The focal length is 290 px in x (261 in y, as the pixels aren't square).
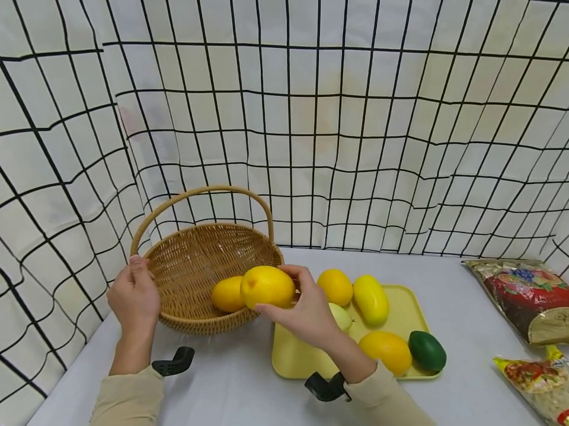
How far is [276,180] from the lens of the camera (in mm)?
679

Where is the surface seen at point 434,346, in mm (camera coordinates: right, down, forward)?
(264, 262, 484)

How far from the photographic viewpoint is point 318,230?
2.451 ft

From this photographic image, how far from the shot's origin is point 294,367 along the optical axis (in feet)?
1.617

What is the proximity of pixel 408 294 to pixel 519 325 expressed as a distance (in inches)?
8.62

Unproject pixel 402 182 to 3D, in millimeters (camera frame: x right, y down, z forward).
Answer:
(274, -78, 646)

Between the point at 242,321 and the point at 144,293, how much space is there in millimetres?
156

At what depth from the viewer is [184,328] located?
0.472 metres

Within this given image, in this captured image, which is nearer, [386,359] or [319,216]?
[386,359]

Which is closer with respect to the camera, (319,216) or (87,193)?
(87,193)

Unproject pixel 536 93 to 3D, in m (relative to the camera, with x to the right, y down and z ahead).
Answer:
(0.472, -0.248, 0.498)

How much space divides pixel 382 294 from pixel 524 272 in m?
0.365

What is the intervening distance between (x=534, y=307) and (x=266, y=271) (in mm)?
578

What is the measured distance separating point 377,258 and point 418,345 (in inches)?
11.52

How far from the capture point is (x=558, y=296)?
0.565 metres

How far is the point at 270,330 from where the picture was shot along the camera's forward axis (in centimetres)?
55.8

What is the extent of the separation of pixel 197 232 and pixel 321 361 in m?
0.389

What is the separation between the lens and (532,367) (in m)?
0.448

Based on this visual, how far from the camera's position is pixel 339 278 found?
0.599 meters

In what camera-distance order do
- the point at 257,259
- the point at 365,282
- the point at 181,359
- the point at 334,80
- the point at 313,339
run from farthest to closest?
the point at 257,259 > the point at 365,282 > the point at 334,80 > the point at 181,359 > the point at 313,339

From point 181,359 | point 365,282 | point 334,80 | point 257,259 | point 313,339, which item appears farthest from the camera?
point 257,259

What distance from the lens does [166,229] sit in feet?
2.507

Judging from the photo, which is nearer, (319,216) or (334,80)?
(334,80)
